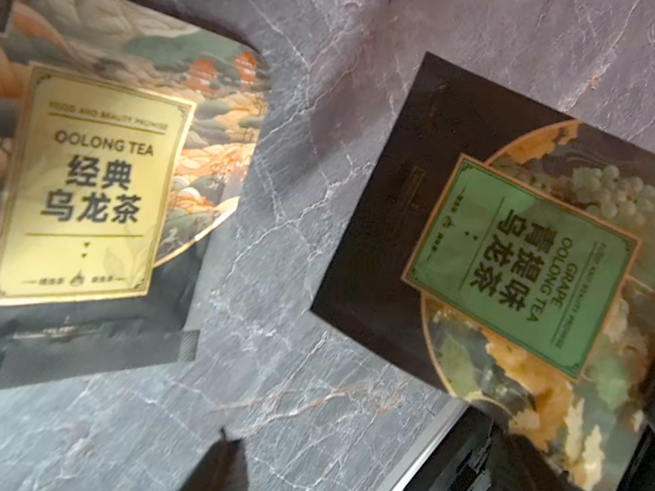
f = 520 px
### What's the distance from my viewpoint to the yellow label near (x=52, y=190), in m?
Its depth is about 0.117 m.

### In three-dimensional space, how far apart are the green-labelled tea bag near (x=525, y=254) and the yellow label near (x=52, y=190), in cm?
They're about 11.3 cm apart.

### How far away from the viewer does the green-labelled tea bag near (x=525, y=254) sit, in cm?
Maybe 13.2 cm.

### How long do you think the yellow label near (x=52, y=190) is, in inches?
Somewhere around 2.0 in.

